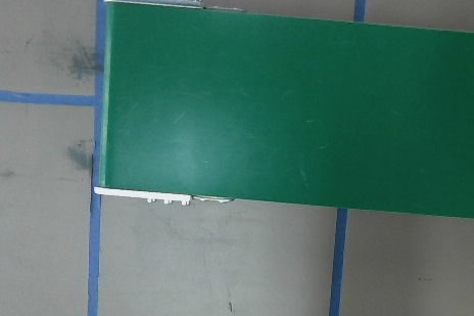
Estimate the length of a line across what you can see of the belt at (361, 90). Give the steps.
Physical span ≈ 14.7 cm
Edge pixels: (351, 207), (367, 24)
Span in the image = √((367 - 351)² + (207 - 24)²) = 184 px
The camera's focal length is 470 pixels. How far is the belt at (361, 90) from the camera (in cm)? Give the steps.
Depth = focal length × physical span / span in the image = 470 × 14.7 / 184 = 37.5 cm
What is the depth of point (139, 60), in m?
0.380
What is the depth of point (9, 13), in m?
0.447
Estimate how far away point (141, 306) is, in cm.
47.1
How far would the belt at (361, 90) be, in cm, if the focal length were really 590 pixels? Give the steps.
Depth = focal length × physical span / span in the image = 590 × 14.7 / 184 = 47.1 cm
